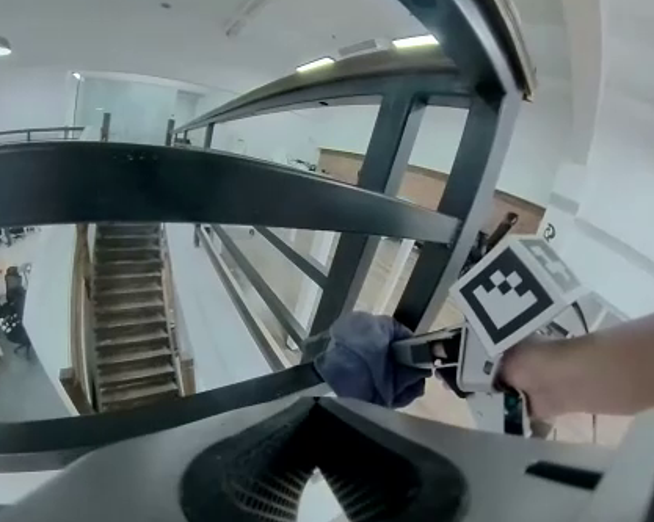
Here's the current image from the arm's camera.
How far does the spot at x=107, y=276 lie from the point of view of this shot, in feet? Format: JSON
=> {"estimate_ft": 10.3}
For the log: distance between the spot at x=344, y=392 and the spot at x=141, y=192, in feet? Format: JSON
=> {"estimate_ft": 0.9}
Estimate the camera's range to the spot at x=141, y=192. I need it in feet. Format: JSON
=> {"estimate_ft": 0.4}
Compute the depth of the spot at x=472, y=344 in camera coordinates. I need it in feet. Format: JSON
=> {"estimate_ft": 0.5}
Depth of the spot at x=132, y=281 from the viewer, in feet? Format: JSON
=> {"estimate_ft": 11.1}
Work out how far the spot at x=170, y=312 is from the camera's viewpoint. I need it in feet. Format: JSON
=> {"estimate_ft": 11.3}
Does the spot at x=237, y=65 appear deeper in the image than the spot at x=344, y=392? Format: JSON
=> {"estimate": true}
